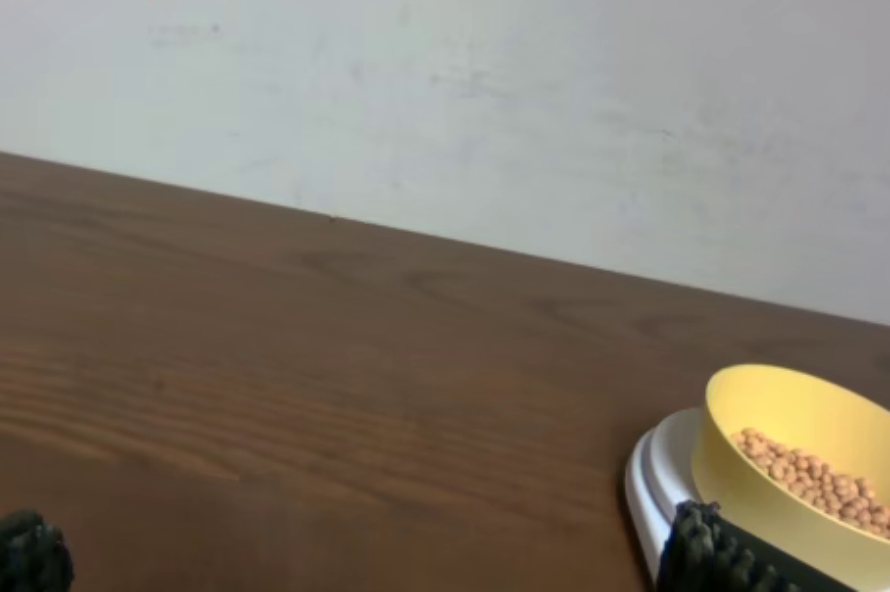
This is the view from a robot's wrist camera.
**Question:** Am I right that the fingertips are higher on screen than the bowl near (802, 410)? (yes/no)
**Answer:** no

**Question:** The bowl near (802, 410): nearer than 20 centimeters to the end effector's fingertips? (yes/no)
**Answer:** no

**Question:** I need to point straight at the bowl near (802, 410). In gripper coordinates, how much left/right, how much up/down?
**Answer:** 23.7 centimeters to the right, 12.1 centimeters down

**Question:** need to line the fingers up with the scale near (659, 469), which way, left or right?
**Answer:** right

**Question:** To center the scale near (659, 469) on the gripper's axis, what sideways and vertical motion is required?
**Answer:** 15.1 centimeters to the right, 14.0 centimeters down

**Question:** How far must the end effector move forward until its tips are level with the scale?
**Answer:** 19.5 centimeters

